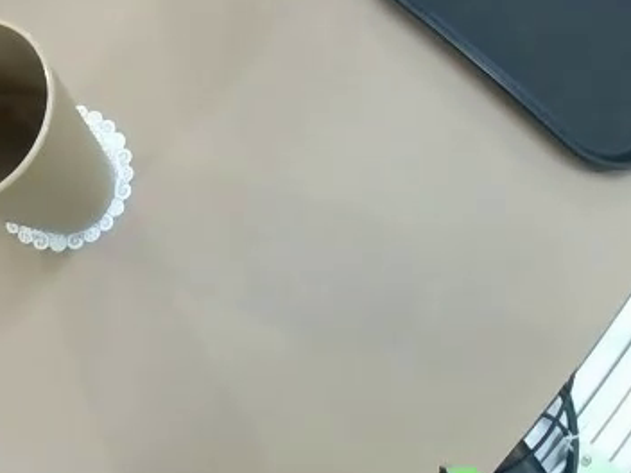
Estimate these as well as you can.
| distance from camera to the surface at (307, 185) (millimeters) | 412 |
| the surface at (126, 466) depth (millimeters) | 379 |
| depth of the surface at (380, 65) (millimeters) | 427 |
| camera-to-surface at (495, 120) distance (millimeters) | 429 |
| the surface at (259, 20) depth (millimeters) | 425 |
